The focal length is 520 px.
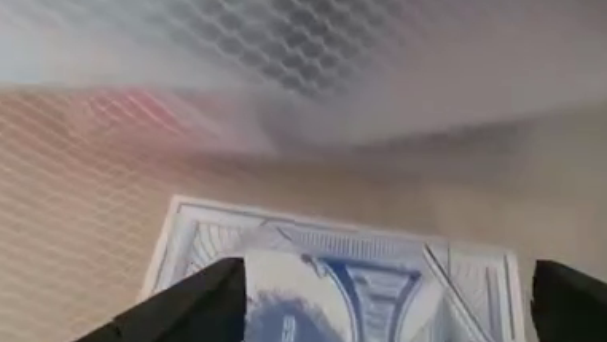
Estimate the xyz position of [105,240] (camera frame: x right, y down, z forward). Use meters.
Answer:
(-0.053, 0.019, 0.143)

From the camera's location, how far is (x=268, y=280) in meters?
0.14

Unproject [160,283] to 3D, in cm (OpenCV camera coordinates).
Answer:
(-3.7, 3.0, 13.7)

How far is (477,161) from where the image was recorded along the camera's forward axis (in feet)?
0.56

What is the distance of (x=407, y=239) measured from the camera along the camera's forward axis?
15.2cm

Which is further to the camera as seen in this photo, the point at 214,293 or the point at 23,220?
the point at 23,220

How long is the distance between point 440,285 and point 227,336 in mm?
74

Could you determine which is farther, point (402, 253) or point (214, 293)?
point (402, 253)

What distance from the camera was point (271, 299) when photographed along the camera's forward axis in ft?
0.45

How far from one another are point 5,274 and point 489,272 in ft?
0.43

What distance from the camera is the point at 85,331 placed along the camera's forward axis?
0.13 metres

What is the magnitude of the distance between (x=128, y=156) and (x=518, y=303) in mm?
123

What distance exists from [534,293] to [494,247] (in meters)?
0.05

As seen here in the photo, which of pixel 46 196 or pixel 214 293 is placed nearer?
pixel 214 293

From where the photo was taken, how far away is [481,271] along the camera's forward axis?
0.15m

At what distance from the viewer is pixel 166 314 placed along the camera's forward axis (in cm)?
7.7

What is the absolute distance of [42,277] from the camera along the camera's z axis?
0.449ft
